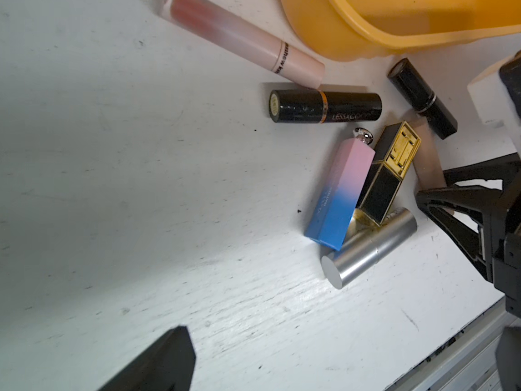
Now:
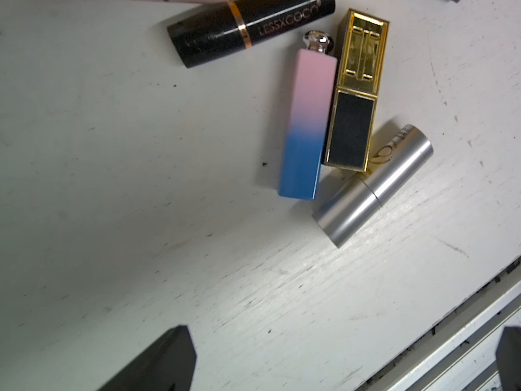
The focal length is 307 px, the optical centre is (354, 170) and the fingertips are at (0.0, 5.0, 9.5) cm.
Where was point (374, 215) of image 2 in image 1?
[364, 274]
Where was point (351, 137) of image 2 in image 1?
[380, 200]
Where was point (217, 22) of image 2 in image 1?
[312, 101]
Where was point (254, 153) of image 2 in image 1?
[294, 200]
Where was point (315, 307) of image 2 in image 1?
[302, 350]
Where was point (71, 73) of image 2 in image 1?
[183, 93]
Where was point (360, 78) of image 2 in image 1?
[395, 164]
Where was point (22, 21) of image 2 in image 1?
[162, 43]
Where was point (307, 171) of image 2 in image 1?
[340, 223]
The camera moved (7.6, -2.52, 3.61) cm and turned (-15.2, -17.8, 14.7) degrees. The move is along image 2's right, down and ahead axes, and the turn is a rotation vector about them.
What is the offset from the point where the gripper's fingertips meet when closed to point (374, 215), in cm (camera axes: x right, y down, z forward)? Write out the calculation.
Same point in image 1: (364, 274)
Lens distortion: small
Corrected for the turn = (364, 274) rotated by (15.2, 17.8, -14.7) degrees = (477, 175)
Parallax in x = 477 - 374 = 103 px
Pixels from centre = 477 - 354 = 123 px
Depth = (focal length * move right - pixels from centre * move ahead) / parallax = (307 * 7.6 - 123 * 3.61) / 103 = (2333.2 - 444.03) / 103 = 1889.17 / 103 = 18.3 cm
Right of the camera ≈ 1.2 cm
Down from the camera ≈ 2.5 cm
Offset = (right, down, depth) - fingertips = (1.2, 2.5, 18.3) - (0.0, 5.0, 9.5) = (1.2, -2.5, 8.8) cm
Would closing now pinch that exact spot? no
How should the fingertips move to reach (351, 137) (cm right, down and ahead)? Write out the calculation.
Same point in image 1: (380, 200)
Lens distortion: small
Corrected for the turn = (380, 200) rotated by (15.2, 17.8, -14.7) degrees = (479, 96)
Parallax in x = 479 - 351 = 128 px
Pixels from centre = 479 - 354 = 125 px
Depth = (focal length * move right - pixels from centre * move ahead) / parallax = (307 * 7.6 - 125 * 3.61) / 128 = (2333.2 - 451.25) / 128 = 1881.95 / 128 = 14.7 cm
Right of the camera = (x - centre x) * depth / focal length = (351 - 354) * 14.7 / 307 = -0.1 cm
Down from the camera = (y - centre y) * depth / focal length = (137 - 170) * 14.7 / 307 = -1.6 cm
Offset = (right, down, depth) - fingertips = (-0.1, -1.6, 14.7) - (0.0, 5.0, 9.5) = (-0.1, -6.6, 5.2) cm
Would closing now pinch that exact spot? no
